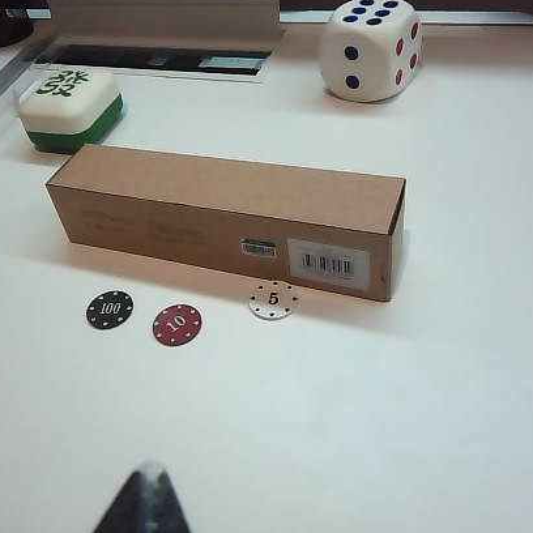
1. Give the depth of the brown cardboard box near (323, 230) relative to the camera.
Roughly 16.4 inches
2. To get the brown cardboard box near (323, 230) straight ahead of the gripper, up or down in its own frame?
Down
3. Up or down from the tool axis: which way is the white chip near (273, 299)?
Down
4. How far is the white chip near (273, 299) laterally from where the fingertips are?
2.2 inches right
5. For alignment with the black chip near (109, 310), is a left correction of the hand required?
Yep
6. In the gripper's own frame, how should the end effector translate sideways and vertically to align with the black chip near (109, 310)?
3.0 inches left, 8.6 inches down
